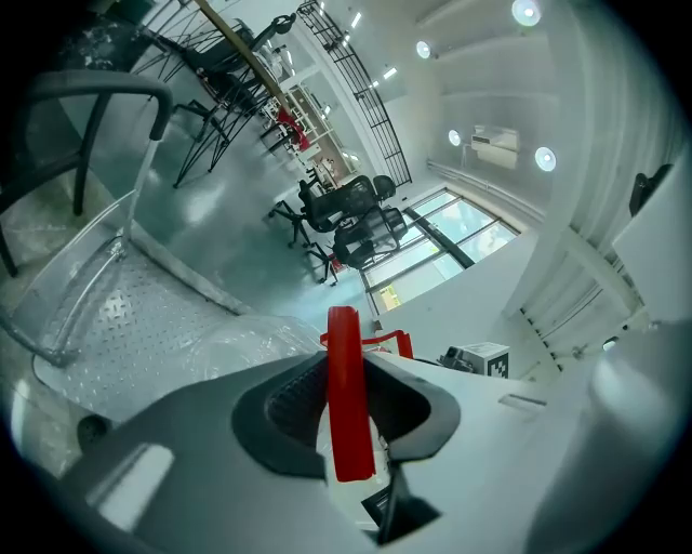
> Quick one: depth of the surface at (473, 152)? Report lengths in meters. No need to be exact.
Somewhere near 3.6 meters.
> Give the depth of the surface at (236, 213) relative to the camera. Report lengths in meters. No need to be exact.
Somewhere near 1.0 meters.
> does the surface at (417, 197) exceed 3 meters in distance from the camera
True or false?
True
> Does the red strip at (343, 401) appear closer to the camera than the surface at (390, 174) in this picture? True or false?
True
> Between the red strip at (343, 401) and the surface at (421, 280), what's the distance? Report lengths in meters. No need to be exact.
Best guess: 4.2 meters.
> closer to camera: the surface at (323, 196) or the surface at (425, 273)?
The surface at (323, 196) is closer.
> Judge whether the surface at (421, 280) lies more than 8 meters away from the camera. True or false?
False
